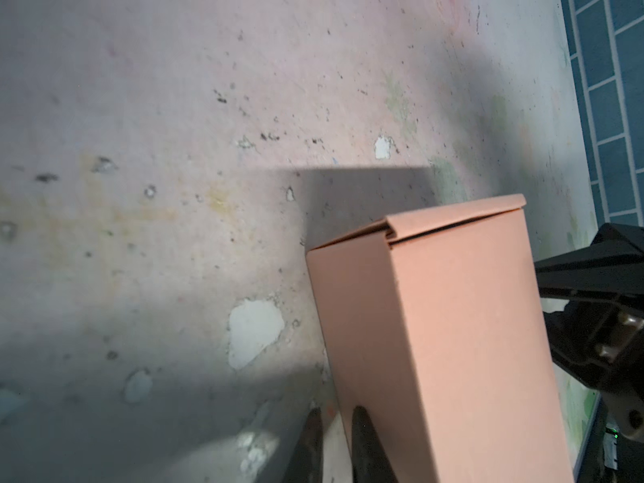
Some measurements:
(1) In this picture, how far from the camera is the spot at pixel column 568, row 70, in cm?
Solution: 44.1
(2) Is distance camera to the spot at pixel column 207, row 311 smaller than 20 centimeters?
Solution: yes
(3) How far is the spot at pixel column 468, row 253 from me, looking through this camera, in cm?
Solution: 9.2
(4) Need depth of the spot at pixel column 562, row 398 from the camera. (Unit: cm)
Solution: 25.3
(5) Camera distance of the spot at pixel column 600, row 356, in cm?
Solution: 13.2
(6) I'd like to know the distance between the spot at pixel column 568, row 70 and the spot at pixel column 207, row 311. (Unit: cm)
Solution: 62.8
